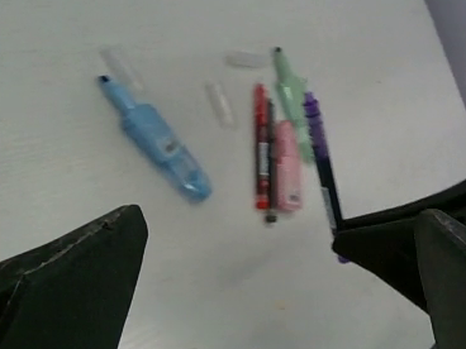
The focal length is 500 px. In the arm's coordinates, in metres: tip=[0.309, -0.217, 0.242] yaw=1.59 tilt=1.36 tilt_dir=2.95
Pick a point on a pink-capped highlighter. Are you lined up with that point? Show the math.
Pink-capped highlighter: at (289, 195)
Where the gripper would land, going straight down: (36, 292)
Gap right in the picture ≈ 0.187 m
Gap up in the picture ≈ 0.101 m
Picture right, in the arm's axes = (cos(yaw), sin(yaw)) = (cos(1.59), sin(1.59)) = (-0.019, 1.000)
Picture up, in the arm's axes = (-sin(yaw), cos(yaw)) = (-1.000, -0.019)
Move = gap right * picture right + gap up * picture up = 0.187 * (-0.019, 1.000) + 0.101 * (-1.000, -0.019) = (-0.105, 0.185) m
Target = tip + move = (0.309, -0.217) + (-0.105, 0.185) = (0.204, -0.032) m
Length of the move = sqrt((-0.105)^2 + 0.185^2) = 0.213 m
Lined up (within 0.02 m)? 0.213 >= 0.02, so no
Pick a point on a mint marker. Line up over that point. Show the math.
Mint marker: at (293, 87)
Where the gripper would land, going straight down: (36, 292)
Gap right in the picture ≈ 0.186 m
Gap up in the picture ≈ 0.209 m
Picture right, in the arm's axes = (cos(yaw), sin(yaw)) = (cos(1.59), sin(1.59)) = (-0.019, 1.000)
Picture up, in the arm's axes = (-sin(yaw), cos(yaw)) = (-1.000, -0.019)
Move = gap right * picture right + gap up * picture up = 0.186 * (-0.019, 1.000) + 0.209 * (-1.000, -0.019) = (-0.213, 0.182) m
Target = tip + move = (0.309, -0.217) + (-0.213, 0.182) = (0.096, -0.035) m
Length of the move = sqrt((-0.213)^2 + 0.182^2) = 0.280 m
Lined up already (within 0.02 m)? 0.280 >= 0.02, so no
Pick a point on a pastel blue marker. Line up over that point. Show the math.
Pastel blue marker: at (146, 127)
Where the gripper would land, going straight down: (36, 292)
Gap right in the picture ≈ 0.046 m
Gap up in the picture ≈ 0.120 m
Picture right, in the arm's axes = (cos(yaw), sin(yaw)) = (cos(1.59), sin(1.59)) = (-0.019, 1.000)
Picture up, in the arm's axes = (-sin(yaw), cos(yaw)) = (-1.000, -0.019)
Move = gap right * picture right + gap up * picture up = 0.046 * (-0.019, 1.000) + 0.120 * (-1.000, -0.019) = (-0.121, 0.044) m
Target = tip + move = (0.309, -0.217) + (-0.121, 0.044) = (0.188, -0.173) m
Length of the move = sqrt((-0.121)^2 + 0.044^2) = 0.129 m
Lined up already (within 0.02 m)? 0.129 >= 0.02, so no
